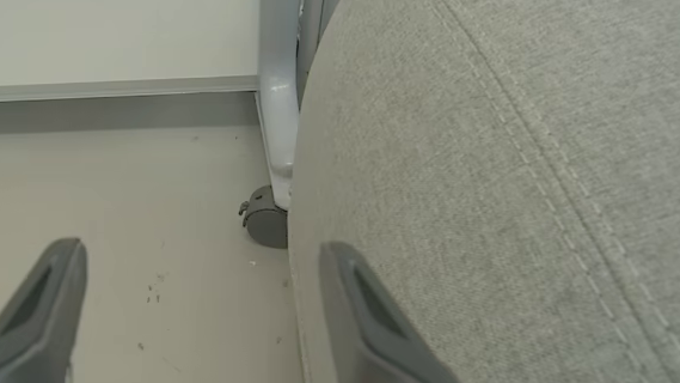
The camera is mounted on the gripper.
1. Report the depth difference of point [77, 212] with respect to point [530, 143]. Answer in cm.
by 38.1 cm
2. what depth is point [169, 311] at
Answer in cm.
Approximately 50.2 cm.
3. Estimate the distance that separates point [530, 143] and the castor at [269, 223]. Answer in cm.
Roughly 39.0 cm.
4. From this vantage point, how far off is the castor at [269, 223], in cm?
Estimated at 56.0 cm.
5. Point [447, 146] — depth, in cm?
Maybe 21.2 cm.
6. Distance of point [599, 268] from the lens, in cm?
Point [599, 268] sits about 15.8 cm away.
